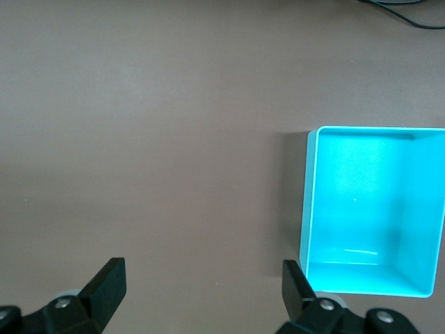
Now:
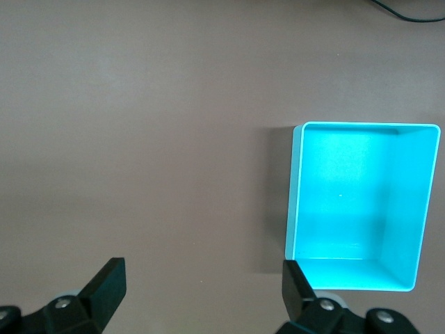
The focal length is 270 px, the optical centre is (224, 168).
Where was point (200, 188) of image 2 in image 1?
[216, 192]
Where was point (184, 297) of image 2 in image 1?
[199, 299]
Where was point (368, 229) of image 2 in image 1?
[383, 235]
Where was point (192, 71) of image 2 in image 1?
[209, 78]
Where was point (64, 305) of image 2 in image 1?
on the gripper
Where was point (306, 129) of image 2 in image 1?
[320, 133]
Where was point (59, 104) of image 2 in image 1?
[84, 110]
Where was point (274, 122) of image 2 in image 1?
[289, 128]
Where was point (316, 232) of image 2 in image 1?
[330, 237]
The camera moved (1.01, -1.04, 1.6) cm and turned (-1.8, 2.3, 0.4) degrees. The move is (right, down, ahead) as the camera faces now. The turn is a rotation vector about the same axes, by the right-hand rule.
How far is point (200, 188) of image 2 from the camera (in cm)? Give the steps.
Same point in image 1: (216, 192)
Lens distortion: small
Without the rotation = (216, 192) rotated by (1.8, -2.3, -0.4) degrees = (205, 184)
Disparity in x = 205 - 200 = 5 px, too small to triangulate
Depth ≈ 58.9 cm
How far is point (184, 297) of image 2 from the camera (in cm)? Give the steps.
Same point in image 1: (199, 299)
Lens distortion: small
Without the rotation = (199, 299) rotated by (1.8, -2.3, -0.4) degrees = (189, 289)
Disparity in y = 289 - 297 = -8 px, too small to triangulate
Depth ≈ 63.5 cm
